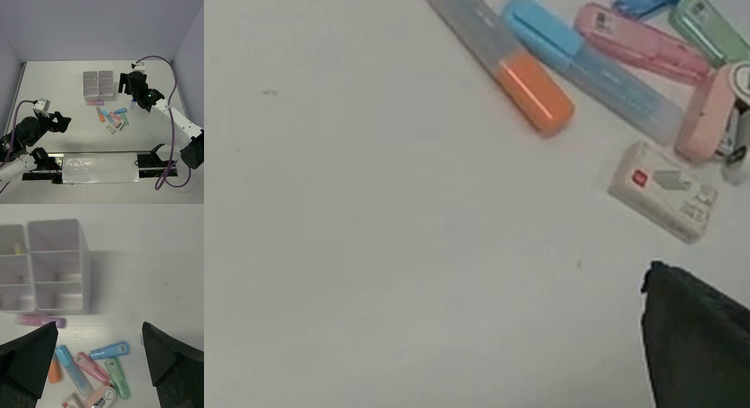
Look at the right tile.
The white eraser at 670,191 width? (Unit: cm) Around 3.2 centimeters across.
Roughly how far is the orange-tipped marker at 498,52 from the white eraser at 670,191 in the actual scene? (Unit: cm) I get 11.7 centimeters.
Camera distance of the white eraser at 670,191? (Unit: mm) 446 millimeters, roughly.
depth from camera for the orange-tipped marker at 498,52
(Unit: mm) Around 440 millimeters.
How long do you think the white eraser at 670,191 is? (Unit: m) close to 0.057 meters
